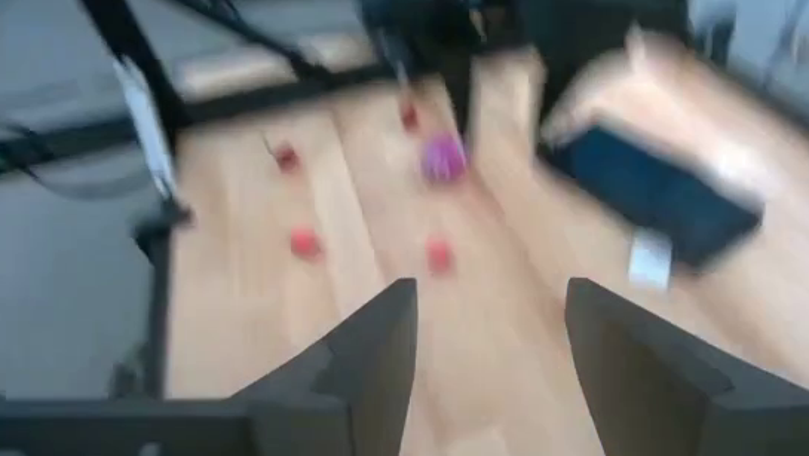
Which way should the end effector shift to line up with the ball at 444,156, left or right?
Left
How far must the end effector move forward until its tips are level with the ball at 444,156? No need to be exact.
About 42cm
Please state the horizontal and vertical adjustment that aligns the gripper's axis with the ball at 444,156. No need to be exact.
Left: 2cm / down: 8cm
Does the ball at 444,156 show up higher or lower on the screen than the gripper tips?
Higher
